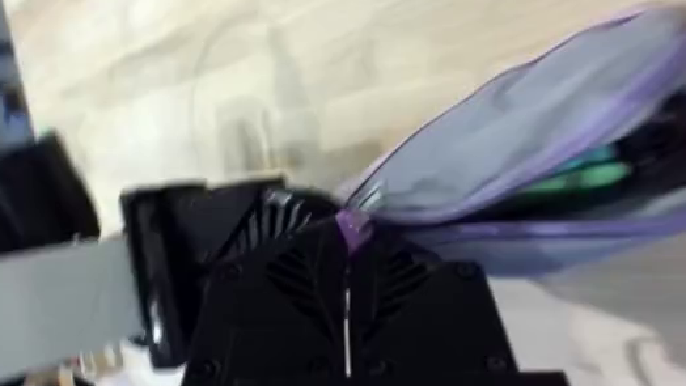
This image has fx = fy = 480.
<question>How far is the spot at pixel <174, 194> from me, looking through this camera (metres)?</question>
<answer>0.271</answer>
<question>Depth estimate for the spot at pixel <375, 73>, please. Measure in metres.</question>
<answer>0.310</answer>
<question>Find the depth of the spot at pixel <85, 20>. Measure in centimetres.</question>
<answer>57.2</answer>
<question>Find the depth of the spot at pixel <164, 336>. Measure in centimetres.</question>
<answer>25.9</answer>
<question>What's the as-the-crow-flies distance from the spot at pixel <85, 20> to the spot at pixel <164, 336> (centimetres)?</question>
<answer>47.2</answer>
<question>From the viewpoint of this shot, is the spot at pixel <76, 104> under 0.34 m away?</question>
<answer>no</answer>
